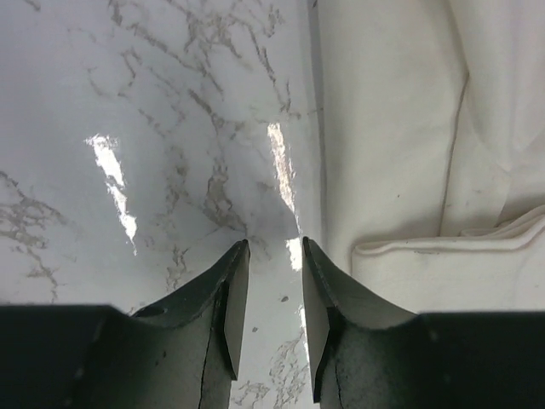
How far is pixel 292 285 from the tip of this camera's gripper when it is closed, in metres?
0.03

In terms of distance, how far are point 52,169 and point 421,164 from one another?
0.15 metres

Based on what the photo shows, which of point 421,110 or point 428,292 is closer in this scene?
point 421,110

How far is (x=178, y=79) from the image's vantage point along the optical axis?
119mm

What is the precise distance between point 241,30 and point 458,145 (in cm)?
10.7

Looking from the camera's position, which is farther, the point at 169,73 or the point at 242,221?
the point at 242,221

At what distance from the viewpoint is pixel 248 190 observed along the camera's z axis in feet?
0.47

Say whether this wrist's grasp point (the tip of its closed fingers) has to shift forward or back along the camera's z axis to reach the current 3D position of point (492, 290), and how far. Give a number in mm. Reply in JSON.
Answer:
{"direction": "forward", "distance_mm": 20}

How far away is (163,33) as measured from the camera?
113 mm

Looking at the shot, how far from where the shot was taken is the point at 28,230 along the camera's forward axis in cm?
12.5

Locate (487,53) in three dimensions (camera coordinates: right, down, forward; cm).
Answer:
(8.2, -6.0, 12.9)

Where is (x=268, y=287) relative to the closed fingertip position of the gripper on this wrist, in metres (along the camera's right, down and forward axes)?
(-0.003, 0.022, 0.015)

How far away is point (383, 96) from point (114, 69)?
3.96 inches

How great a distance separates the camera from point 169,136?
126 mm

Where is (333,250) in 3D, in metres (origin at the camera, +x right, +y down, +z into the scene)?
(0.027, 0.021, 0.161)

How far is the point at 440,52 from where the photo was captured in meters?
0.13

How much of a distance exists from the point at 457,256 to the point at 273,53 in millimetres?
123

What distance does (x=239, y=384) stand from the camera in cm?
18.5

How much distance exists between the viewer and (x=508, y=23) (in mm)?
127

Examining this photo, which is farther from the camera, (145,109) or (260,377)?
(260,377)

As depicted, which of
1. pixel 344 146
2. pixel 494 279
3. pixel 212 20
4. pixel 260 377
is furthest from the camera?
pixel 260 377

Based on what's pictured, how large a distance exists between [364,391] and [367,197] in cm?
10.8

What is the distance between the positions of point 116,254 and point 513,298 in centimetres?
19.6

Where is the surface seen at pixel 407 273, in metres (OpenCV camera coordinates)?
(0.063, 0.032, 0.161)

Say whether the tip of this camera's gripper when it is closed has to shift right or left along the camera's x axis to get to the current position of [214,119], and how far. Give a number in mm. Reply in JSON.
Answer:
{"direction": "left", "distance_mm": 22}

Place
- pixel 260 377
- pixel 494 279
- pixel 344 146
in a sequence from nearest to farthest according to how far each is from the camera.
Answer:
pixel 344 146 < pixel 494 279 < pixel 260 377

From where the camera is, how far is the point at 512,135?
149mm
